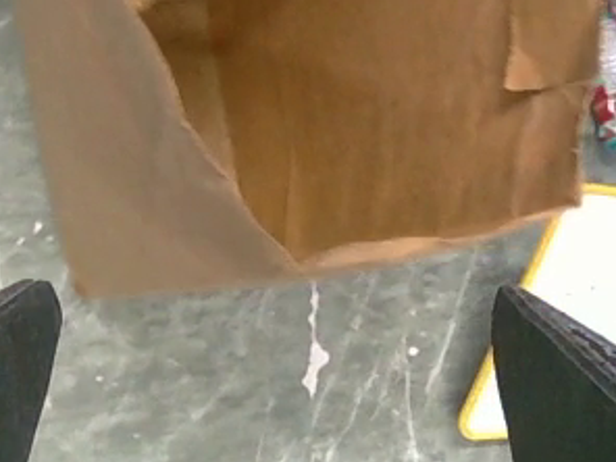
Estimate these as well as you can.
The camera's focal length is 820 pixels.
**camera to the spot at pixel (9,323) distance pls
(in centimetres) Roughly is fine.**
about 13 centimetres

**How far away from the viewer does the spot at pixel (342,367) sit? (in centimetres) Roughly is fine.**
about 59 centimetres

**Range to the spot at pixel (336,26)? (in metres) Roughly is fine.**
about 0.46 metres

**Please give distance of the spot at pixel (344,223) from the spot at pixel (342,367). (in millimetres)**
about 165 millimetres

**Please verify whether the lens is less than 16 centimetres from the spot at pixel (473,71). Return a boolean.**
false

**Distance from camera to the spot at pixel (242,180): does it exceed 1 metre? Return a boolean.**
false

